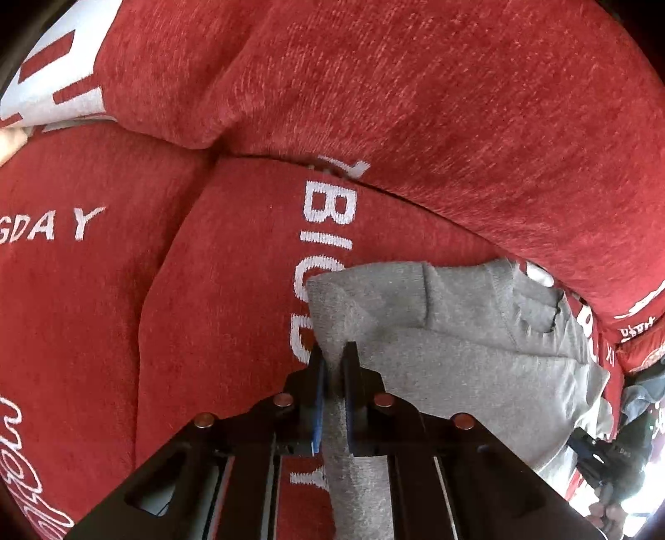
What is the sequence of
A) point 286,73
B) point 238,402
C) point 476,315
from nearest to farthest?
point 286,73 < point 238,402 < point 476,315

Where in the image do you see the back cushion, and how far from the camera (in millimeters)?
[457, 116], 87 millimeters

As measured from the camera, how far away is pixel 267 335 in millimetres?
135

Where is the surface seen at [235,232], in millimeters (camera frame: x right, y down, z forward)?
(-61, -31, 148)

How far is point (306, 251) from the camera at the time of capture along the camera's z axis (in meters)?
0.153

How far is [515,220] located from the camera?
13.9 cm

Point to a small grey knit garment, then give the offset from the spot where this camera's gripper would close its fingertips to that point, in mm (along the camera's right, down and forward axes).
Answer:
(466, 357), offset (86, 14, 15)

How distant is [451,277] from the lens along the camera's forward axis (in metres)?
0.163

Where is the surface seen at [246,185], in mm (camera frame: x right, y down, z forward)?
(-59, -66, 156)

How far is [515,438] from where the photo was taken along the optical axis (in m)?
0.153

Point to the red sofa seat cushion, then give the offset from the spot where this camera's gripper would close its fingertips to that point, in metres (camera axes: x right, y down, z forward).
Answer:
[216,299], offset (-0.067, -0.025, 0.005)

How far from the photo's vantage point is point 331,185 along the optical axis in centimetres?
16.0

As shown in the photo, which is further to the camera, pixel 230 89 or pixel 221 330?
pixel 221 330

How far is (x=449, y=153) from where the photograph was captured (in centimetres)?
10.9

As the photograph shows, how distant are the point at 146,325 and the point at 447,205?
20.7cm

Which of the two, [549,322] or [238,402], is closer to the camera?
[238,402]

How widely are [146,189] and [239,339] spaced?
134 millimetres

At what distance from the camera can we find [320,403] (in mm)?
83

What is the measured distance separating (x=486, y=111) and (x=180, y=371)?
0.203 metres

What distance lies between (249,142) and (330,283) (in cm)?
10.0
